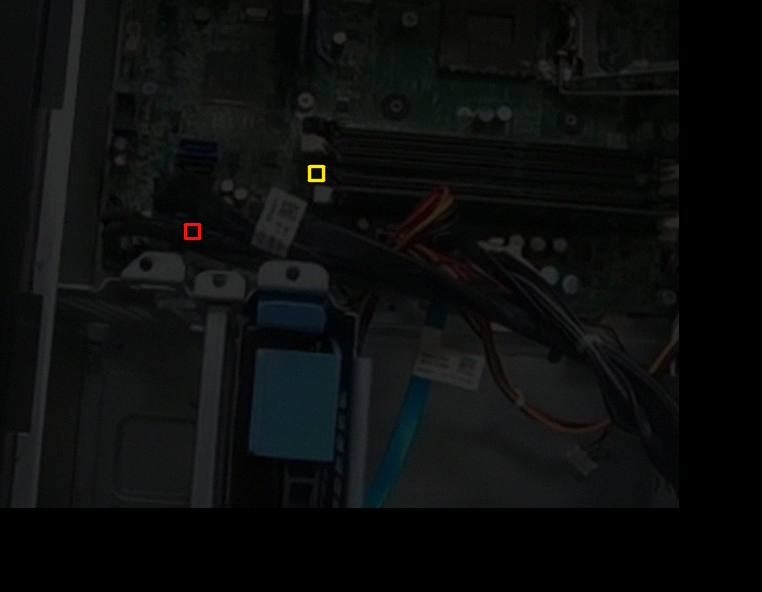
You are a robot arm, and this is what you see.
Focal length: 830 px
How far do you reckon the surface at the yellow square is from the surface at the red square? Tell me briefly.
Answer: Close to 7.1cm.
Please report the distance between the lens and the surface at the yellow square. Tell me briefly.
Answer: 34.2cm or so.
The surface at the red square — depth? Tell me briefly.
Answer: Looks like 29.1cm.
